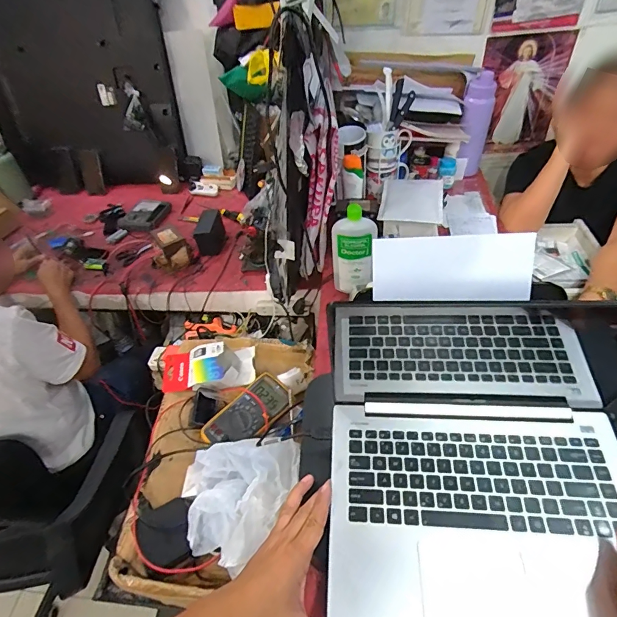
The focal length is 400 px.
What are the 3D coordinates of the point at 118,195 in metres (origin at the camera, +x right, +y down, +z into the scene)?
(-0.763, -0.456, 1.609)

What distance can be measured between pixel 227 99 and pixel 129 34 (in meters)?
0.34

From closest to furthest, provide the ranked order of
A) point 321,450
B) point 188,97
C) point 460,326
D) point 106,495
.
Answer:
point 321,450 < point 460,326 < point 106,495 < point 188,97

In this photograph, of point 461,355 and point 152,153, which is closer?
point 461,355

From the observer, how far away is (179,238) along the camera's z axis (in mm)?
1138

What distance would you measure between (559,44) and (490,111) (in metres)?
0.27

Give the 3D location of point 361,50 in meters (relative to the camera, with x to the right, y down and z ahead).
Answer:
(0.143, -0.697, 1.070)

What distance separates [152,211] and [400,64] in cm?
87.5

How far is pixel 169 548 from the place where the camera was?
640 millimetres

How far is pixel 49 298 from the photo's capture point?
120.2 cm

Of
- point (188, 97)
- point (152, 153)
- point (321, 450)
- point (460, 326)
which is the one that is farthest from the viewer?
point (152, 153)

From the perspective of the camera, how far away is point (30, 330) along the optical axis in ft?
2.94

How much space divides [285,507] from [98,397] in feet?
3.15

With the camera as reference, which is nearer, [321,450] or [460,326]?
[321,450]

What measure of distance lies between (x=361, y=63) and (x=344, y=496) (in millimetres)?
1043

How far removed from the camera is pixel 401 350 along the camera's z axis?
57.8 cm

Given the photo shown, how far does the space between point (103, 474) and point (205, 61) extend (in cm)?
125.0

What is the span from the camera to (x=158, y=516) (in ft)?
2.18

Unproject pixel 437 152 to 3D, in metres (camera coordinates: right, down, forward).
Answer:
(0.369, -0.446, 1.143)

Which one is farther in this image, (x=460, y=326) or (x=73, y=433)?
(x=73, y=433)

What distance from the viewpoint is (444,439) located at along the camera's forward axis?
50.3cm

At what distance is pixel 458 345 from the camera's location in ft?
1.88

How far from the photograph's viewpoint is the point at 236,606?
0.40 meters
